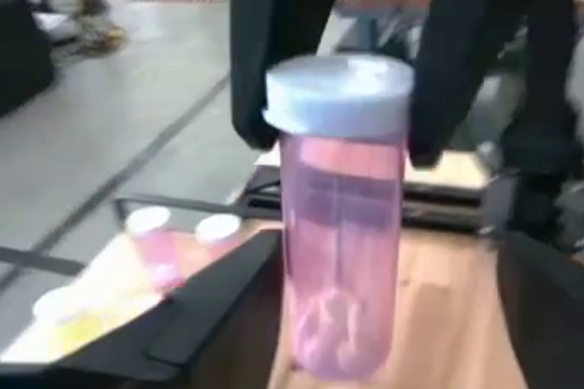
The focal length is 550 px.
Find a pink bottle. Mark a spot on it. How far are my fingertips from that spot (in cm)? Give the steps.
Where the fingertips would meet: pixel (402, 259), depth ≈ 11.0 cm
Pink bottle: pixel (338, 95), depth ≈ 9.6 cm
Ahead = object depth - fingertip depth = 9.6 - 11.0 = -1.4 cm
Right of the fingertips ≈ -1.2 cm
Down from the fingertips ≈ -3.1 cm
Distance = √(ahead² + right² + down²) = √((-1.4)² + (-1.2)² + (-3.1)²) = 3.6 cm
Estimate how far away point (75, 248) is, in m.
2.08
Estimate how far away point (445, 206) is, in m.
0.69
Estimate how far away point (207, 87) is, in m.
3.27
